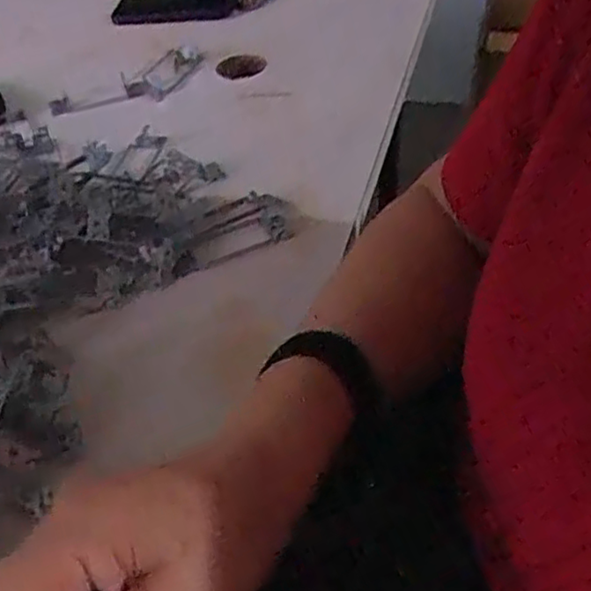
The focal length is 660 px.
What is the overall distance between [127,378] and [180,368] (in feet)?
0.13

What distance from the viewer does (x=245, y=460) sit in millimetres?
268

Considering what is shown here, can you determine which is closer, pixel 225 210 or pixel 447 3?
pixel 225 210

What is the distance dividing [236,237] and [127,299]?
106 millimetres

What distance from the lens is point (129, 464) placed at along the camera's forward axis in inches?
16.80

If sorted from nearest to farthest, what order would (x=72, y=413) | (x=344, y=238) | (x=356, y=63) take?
(x=72, y=413) → (x=344, y=238) → (x=356, y=63)

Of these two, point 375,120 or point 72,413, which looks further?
point 375,120

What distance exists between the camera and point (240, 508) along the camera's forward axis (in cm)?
25.4

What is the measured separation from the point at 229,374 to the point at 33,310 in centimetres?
16.2

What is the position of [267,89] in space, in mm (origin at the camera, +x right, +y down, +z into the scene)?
(-31, -224, 734)

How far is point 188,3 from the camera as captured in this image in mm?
904

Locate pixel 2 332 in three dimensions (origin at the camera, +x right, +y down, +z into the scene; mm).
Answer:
(-218, 27, 482)

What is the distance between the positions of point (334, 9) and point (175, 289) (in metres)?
0.46

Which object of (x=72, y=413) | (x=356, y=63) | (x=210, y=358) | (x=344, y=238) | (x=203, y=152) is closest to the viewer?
(x=72, y=413)

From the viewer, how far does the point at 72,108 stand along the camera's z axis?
73.9cm

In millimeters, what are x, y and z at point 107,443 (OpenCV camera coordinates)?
(-125, 98, 426)

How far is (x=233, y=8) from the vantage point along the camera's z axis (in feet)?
2.87

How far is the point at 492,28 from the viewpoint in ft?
2.99

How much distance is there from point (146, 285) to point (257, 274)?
3.55 inches

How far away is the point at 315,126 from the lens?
2.242 ft

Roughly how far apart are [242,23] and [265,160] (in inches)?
10.95

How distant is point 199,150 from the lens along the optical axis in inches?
25.68

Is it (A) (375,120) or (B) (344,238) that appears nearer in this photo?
(B) (344,238)
